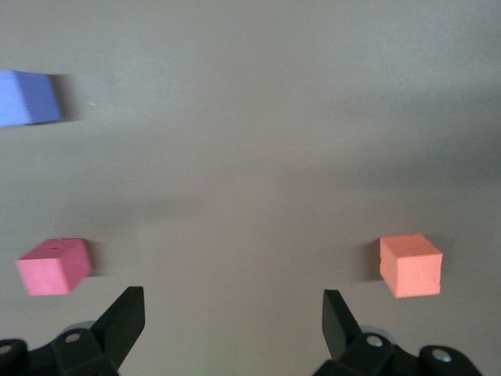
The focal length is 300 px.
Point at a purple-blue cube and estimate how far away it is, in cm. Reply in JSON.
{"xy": [28, 102], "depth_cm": 35.6}
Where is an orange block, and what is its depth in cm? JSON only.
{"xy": [411, 260], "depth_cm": 39.5}
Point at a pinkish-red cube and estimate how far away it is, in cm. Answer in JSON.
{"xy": [52, 269], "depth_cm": 41.8}
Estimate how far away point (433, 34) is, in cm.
36.2
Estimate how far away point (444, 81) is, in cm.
37.8
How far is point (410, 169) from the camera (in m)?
0.415
